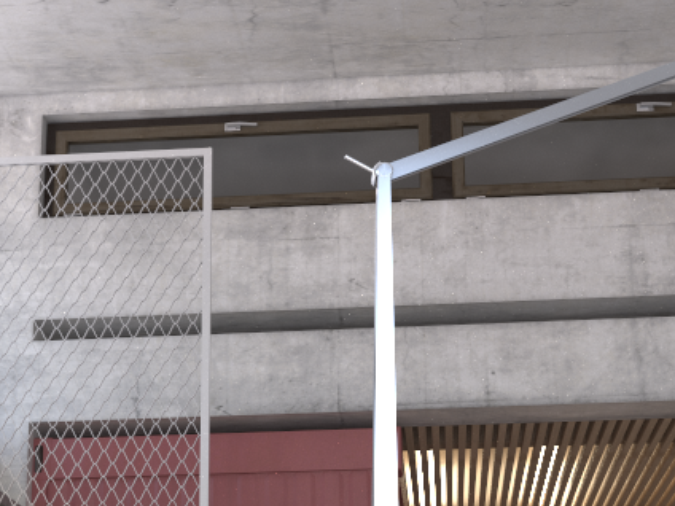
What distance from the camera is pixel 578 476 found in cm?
840

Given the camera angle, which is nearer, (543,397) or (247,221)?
(543,397)

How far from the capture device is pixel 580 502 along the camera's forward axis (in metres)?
9.07

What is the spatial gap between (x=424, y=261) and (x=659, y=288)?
1.21 meters

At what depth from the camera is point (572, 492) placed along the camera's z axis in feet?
28.9

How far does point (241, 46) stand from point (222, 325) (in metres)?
1.44

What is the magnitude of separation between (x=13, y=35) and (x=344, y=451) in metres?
2.69

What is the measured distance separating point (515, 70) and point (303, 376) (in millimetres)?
2026

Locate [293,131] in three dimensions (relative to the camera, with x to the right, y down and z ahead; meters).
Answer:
(-0.24, -0.64, 7.75)

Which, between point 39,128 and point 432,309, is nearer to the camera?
point 432,309

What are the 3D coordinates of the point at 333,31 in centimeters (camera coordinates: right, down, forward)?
(-2, -111, 732)

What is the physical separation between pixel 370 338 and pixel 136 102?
73.8 inches

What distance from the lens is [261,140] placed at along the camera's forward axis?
7.76m

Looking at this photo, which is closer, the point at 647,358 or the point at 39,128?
the point at 647,358

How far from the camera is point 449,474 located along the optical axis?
8319mm

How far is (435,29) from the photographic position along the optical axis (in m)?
7.32

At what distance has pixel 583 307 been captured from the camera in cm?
729

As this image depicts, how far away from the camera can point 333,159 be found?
25.2 feet

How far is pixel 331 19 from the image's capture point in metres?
7.23

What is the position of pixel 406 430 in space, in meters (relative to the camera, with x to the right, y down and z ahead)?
(0.37, 0.94, 7.38)

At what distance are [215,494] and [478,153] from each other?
230 centimetres
